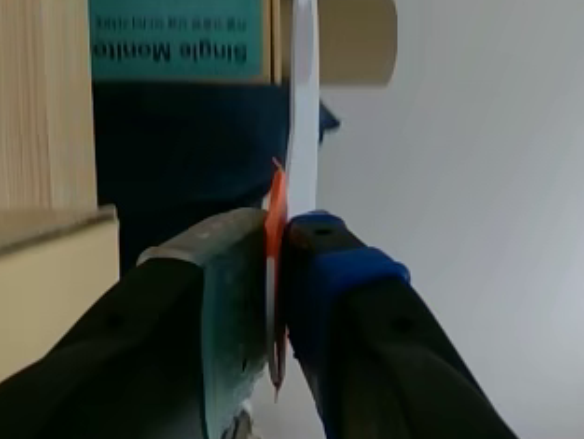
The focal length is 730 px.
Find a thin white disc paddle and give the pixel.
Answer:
(303,77)

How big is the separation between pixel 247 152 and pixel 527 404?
71.06 inches

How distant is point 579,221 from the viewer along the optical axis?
4.642 ft

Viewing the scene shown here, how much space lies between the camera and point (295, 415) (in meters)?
2.33

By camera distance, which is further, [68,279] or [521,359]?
[521,359]

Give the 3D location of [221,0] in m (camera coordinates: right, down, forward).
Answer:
(-0.051, -0.160, 0.539)

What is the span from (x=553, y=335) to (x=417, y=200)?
0.62 m

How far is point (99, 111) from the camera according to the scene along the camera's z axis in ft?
1.70

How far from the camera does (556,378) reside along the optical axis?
1950mm

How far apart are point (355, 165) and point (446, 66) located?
0.28m

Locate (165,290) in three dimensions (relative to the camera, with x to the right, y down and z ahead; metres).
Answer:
(-0.016, 0.009, 0.094)

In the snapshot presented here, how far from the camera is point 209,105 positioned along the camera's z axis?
523mm

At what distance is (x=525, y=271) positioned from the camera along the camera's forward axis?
5.149ft

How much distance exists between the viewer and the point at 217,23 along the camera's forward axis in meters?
0.54

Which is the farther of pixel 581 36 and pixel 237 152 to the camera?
pixel 581 36

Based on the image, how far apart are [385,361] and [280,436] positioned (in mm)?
2487

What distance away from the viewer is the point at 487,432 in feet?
0.23

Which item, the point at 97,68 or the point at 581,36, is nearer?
the point at 97,68
